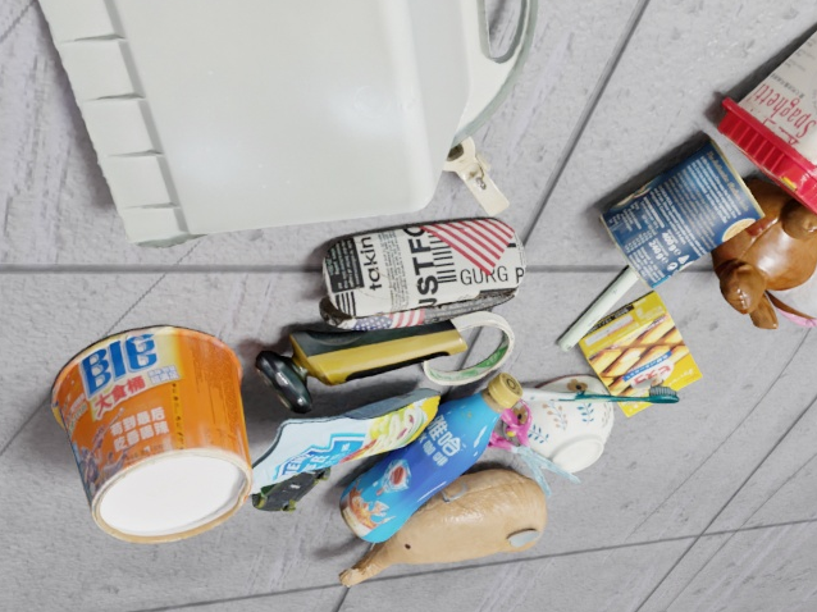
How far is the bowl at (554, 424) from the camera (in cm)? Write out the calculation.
Edge pixels: (503, 415), (604, 451)
Actual size ≈ 10.7 cm
Apparent size = √((604 - 503)² + (451 - 415)²) = 107 px
Focal length ≈ 1180 px
Distance = focal length · actual size / apparent size = 1180 · 10.7 / 107 = 118.0 cm
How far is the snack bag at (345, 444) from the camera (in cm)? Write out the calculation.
Edge pixels: (254, 463), (437, 405)
Actual size ≈ 16.5 cm
Apparent size = √((437 - 254)² + (463 - 405)²) = 192 px
Distance = focal length · actual size / apparent size = 1180 · 16.5 / 192 = 101.4 cm
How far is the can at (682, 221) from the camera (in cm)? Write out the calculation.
Edge pixels: (625, 258), (740, 176)
Actual size ≈ 11.4 cm
Apparent size = √((740 - 625)² + (258 - 176)²) = 141 px
Distance = focal length · actual size / apparent size = 1180 · 11.4 / 141 = 95.4 cm
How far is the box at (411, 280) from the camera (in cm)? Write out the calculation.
Edge pixels: (323, 285), (524, 262)
Actual size ≈ 15.9 cm
Apparent size = √((524 - 323)² + (285 - 262)²) = 202 px
Distance = focal length · actual size / apparent size = 1180 · 15.9 / 202 = 92.9 cm
